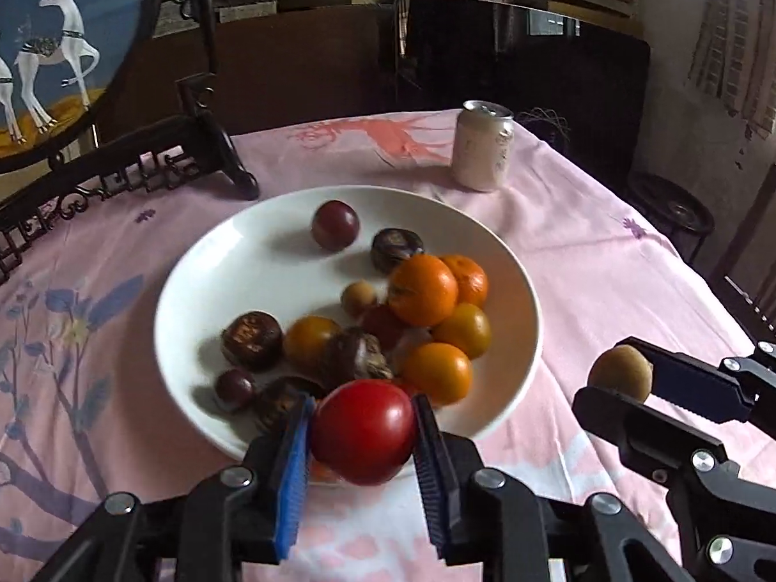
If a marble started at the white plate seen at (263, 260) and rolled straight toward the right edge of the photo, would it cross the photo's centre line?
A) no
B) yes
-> B
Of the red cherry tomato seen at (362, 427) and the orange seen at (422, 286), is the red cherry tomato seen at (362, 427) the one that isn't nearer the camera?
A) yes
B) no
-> B
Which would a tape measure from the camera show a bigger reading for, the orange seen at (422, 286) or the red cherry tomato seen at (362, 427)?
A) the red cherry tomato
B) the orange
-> B
